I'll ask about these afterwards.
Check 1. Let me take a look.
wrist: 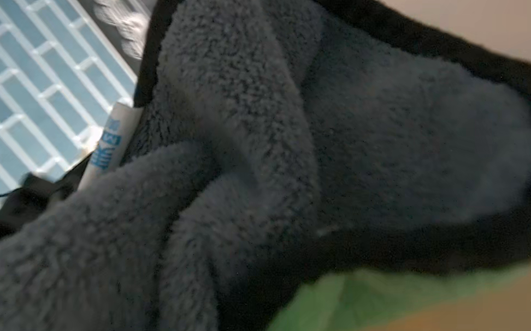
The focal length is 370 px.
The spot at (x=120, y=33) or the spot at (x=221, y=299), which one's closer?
The spot at (x=221, y=299)
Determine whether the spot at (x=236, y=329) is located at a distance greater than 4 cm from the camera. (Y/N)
Y
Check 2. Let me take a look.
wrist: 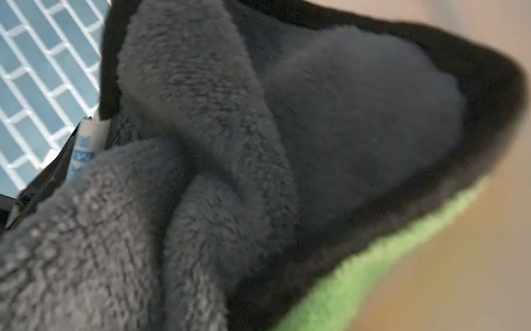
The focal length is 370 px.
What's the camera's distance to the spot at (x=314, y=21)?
8.7 cm
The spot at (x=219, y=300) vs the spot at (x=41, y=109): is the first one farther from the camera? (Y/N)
N
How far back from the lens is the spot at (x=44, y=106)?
58.8 cm
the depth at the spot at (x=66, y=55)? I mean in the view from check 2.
61.0 cm
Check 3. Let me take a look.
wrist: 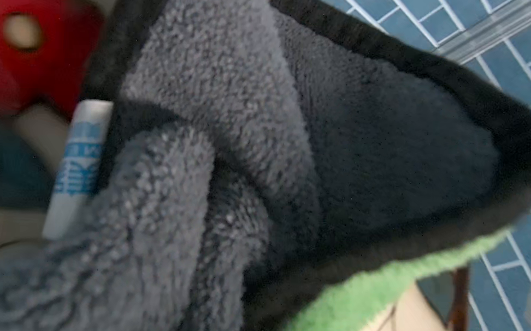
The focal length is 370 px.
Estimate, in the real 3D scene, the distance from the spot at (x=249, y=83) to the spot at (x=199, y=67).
1.2 cm
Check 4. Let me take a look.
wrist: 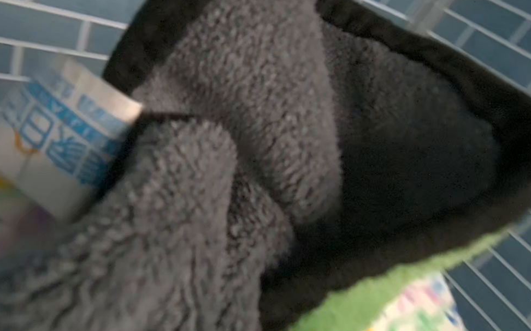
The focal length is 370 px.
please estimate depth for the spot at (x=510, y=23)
64.8 cm
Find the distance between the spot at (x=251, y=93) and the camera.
6.9 cm
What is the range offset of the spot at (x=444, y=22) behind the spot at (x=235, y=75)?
64.2 cm
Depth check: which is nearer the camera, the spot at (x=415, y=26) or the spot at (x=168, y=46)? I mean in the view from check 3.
The spot at (x=168, y=46)
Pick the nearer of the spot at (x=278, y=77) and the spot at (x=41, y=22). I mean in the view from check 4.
The spot at (x=278, y=77)
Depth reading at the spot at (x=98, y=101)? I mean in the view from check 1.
63.2 cm
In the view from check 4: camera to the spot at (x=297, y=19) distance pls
7.1 cm
